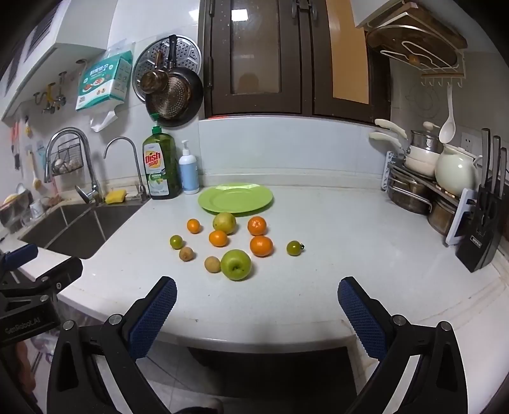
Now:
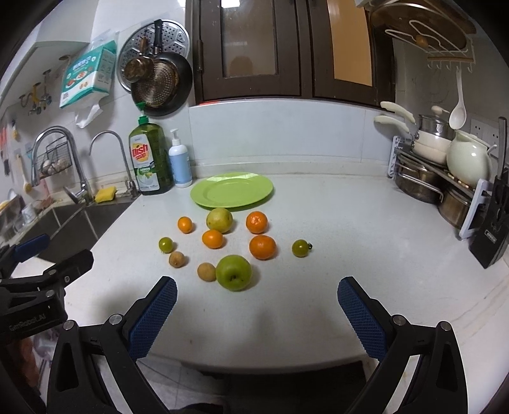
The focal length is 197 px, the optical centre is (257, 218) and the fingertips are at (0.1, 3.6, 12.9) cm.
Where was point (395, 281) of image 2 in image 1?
[383, 280]
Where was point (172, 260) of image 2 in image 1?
[182, 254]
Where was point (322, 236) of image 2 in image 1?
[315, 239]
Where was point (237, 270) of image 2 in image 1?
[239, 262]
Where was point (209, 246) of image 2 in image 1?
[215, 244]
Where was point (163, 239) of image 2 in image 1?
[173, 236]
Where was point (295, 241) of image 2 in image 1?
[290, 242]
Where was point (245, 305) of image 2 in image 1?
[244, 293]
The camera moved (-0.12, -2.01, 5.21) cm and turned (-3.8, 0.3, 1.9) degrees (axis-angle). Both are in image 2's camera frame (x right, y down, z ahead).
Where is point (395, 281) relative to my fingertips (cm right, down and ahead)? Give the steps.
In image 1: (383, 280)
Lens distortion: too large to triangulate
Estimated depth ≈ 25.0 cm
Right of the camera ≈ 22.5 cm
Down from the camera ≈ 10.1 cm
From the fingertips = (right, down, depth) − fingertips = (22.5, 10.1, 25.0) − (0.1, 3.6, 12.9) = (22.4, 6.5, 12.1) cm
If I closed now, would that point be between the fingertips? no
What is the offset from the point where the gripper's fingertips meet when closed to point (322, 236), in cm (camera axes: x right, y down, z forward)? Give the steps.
In image 1: (315, 239)
Lens distortion: small
With the camera's turn undone = (315, 239) rotated by (3.8, -0.3, -1.9) degrees = (314, 224)
Disparity in y = 224 − 236 = -12 px
Pixels from centre = 224 − 218 = 6 px
Depth = (focal length × move down − pixels from centre × move ahead) / disparity = (197 × (-2.01) − 6 × 5.21) / (-12) = (-395.97 − 31.26) / (-12) = -427.23 / (-12) = 35.6 cm
Right of the camera ≈ 12.3 cm
Down from the camera ≈ 3.3 cm
From the fingertips = (right, down, depth) − fingertips = (12.3, 3.3, 35.6) − (0.1, 3.6, 12.9) = (12.2, -0.3, 22.7) cm
If I closed now, would that point be between the fingertips? no
